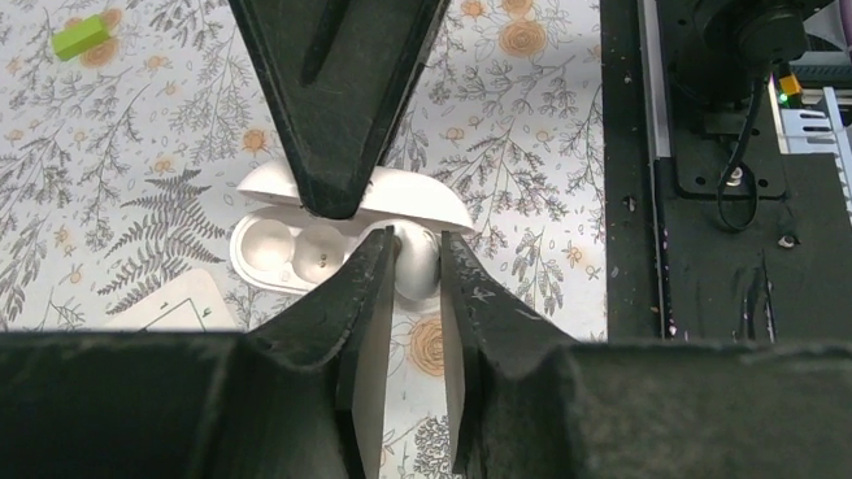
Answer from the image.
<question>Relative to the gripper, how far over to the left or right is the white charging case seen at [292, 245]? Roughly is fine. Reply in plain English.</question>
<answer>Something like 0.04 metres left.</answer>
